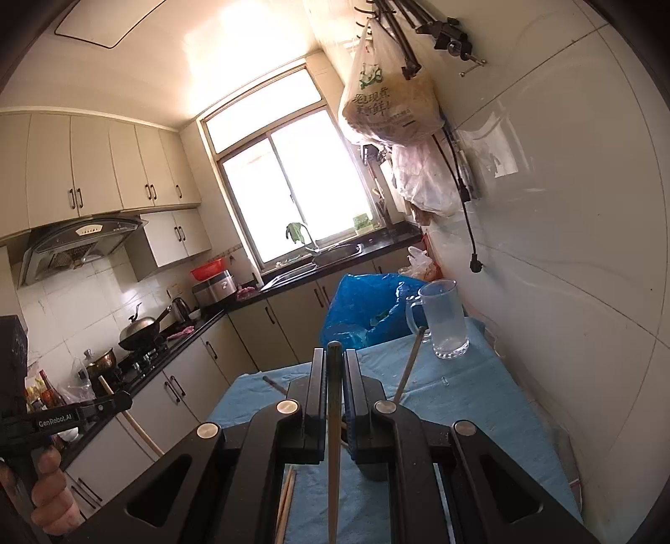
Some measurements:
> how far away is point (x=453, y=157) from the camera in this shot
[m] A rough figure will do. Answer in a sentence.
From where the picture was taken, point (x=453, y=157) is about 0.5 m away.
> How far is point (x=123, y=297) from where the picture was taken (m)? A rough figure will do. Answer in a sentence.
Point (x=123, y=297) is at a depth of 1.4 m.
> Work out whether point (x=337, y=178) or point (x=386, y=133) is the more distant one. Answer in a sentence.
Of point (x=337, y=178) and point (x=386, y=133), the one with the larger depth is point (x=337, y=178).
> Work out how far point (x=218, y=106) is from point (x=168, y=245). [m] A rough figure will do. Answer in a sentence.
The distance separating point (x=218, y=106) and point (x=168, y=245) is roughly 1.4 m.
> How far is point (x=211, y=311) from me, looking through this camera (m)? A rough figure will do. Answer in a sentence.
The photo places point (x=211, y=311) at a depth of 1.8 m.
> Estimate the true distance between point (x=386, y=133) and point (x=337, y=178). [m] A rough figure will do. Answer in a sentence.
The distance of point (x=386, y=133) from point (x=337, y=178) is about 1.6 m.
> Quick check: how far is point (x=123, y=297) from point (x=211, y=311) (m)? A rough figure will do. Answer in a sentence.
Measured point to point, point (x=123, y=297) and point (x=211, y=311) are 0.7 m apart.
